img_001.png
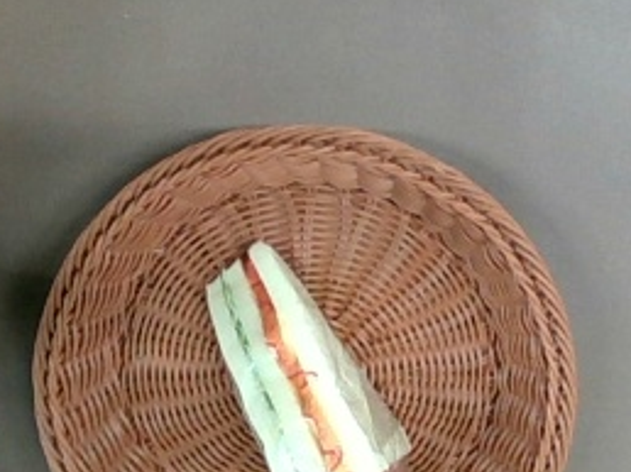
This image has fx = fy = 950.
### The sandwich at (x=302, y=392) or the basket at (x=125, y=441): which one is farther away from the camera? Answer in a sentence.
Of the sandwich at (x=302, y=392) and the basket at (x=125, y=441), the more remote from the camera is the basket.

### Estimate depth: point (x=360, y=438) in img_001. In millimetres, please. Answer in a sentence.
The distance from the camera to point (x=360, y=438) in img_001 is 451 mm.

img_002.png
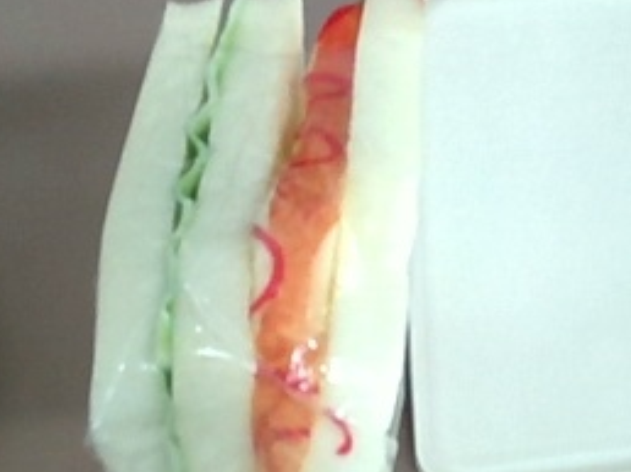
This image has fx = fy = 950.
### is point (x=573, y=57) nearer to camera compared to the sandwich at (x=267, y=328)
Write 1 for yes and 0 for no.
0

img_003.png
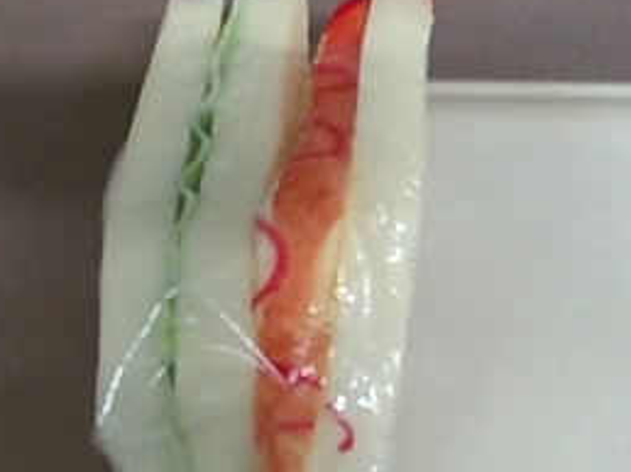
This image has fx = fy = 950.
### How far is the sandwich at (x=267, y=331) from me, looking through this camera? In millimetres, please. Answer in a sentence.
Along the camera's viewing axis, the sandwich at (x=267, y=331) is 141 mm out.

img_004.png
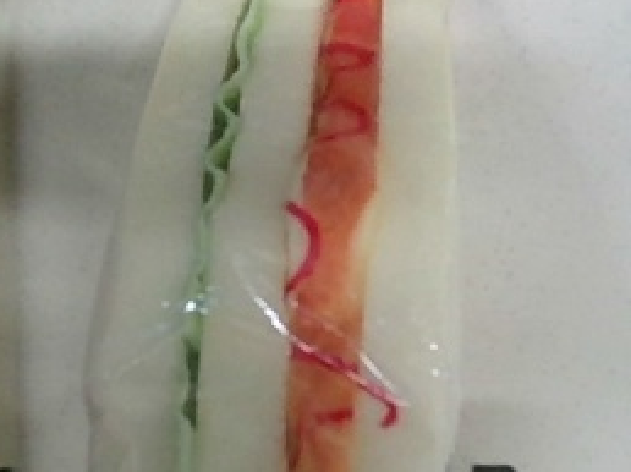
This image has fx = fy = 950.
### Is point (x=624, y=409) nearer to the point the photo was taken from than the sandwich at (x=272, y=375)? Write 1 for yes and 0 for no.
0

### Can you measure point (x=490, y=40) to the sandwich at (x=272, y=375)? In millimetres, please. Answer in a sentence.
Taking depth into account, point (x=490, y=40) and the sandwich at (x=272, y=375) are 88 mm apart.

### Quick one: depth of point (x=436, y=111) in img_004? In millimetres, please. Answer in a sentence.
The estimated depth of point (x=436, y=111) in img_004 from the camera is 162 mm.

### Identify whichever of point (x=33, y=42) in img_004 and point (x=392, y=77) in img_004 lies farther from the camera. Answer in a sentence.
Of point (x=33, y=42) in img_004 and point (x=392, y=77) in img_004, the more distant from the viewpoint is point (x=33, y=42) in img_004.

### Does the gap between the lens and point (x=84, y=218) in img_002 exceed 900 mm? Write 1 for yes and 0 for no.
0

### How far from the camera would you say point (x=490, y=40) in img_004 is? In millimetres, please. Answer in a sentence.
Point (x=490, y=40) in img_004 sits 188 mm from the camera.

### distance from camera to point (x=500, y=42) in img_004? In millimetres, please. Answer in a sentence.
The camera's distance to point (x=500, y=42) in img_004 comes out to 188 mm.

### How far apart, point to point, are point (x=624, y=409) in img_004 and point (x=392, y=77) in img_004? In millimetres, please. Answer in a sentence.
From point (x=624, y=409) in img_004 to point (x=392, y=77) in img_004 it is 94 mm.

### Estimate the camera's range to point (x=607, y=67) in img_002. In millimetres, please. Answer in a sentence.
The camera's distance to point (x=607, y=67) in img_002 comes out to 448 mm.

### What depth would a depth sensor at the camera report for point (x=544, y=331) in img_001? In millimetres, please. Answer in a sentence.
The camera's distance to point (x=544, y=331) in img_001 comes out to 498 mm.

